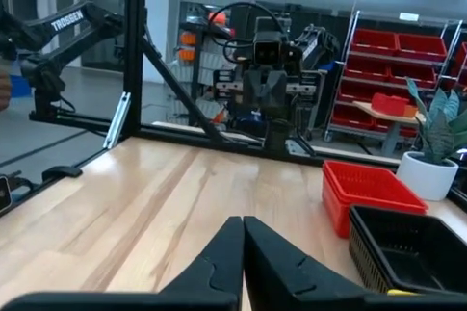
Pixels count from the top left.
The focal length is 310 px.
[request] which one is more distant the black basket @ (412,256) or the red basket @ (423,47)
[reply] The red basket, by depth.
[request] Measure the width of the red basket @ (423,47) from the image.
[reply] About 255 mm across.
